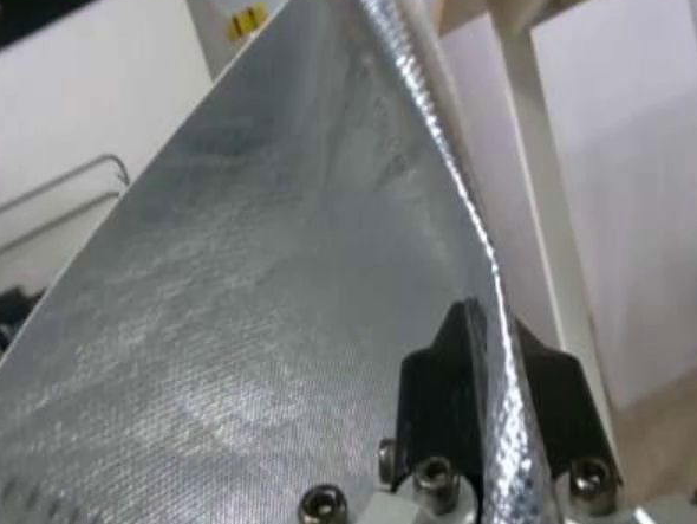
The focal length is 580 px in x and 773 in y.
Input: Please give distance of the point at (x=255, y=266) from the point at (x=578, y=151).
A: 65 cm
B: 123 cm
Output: B
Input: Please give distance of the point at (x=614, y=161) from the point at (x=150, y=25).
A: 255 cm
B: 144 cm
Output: A
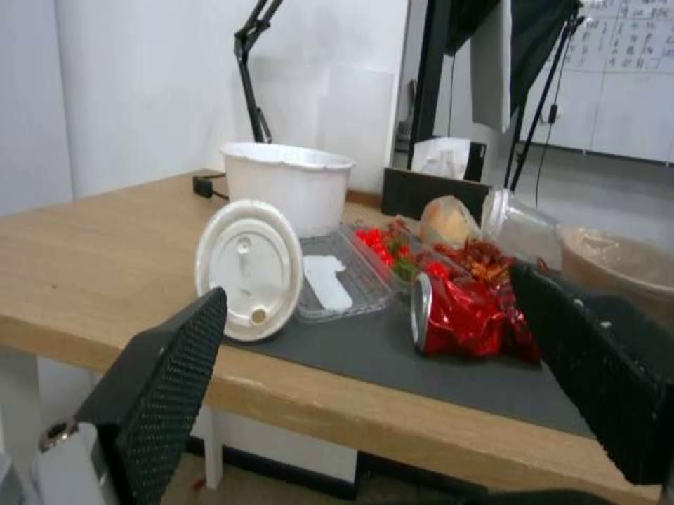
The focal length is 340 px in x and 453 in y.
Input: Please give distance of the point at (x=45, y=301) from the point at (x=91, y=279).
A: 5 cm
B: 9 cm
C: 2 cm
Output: A
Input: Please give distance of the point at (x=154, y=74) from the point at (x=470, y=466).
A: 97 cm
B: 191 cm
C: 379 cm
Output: A
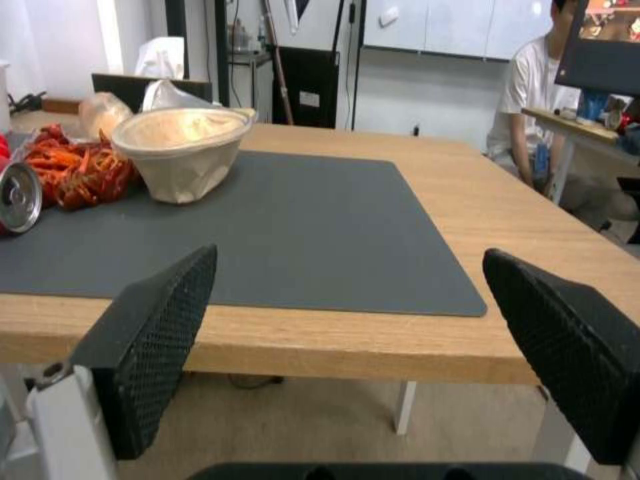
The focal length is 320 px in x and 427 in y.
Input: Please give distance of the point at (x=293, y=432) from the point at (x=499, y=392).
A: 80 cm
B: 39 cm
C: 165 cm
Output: A
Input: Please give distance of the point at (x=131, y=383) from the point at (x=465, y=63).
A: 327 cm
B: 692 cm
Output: A
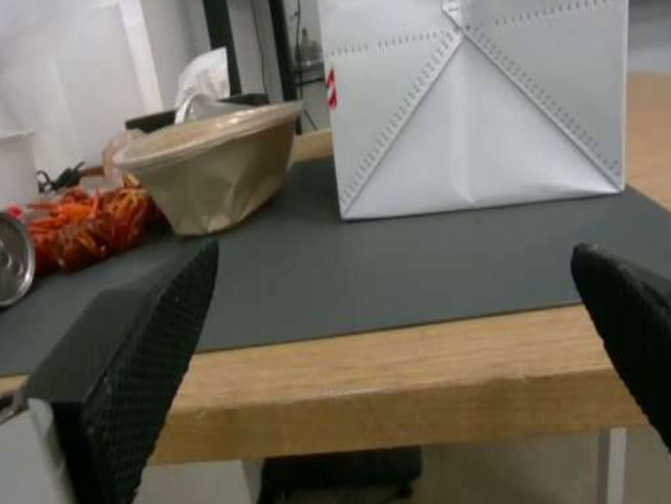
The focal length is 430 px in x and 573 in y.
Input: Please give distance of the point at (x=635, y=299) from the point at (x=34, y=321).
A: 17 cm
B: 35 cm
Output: B
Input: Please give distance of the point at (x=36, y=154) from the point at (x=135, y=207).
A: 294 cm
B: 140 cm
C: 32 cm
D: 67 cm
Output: D
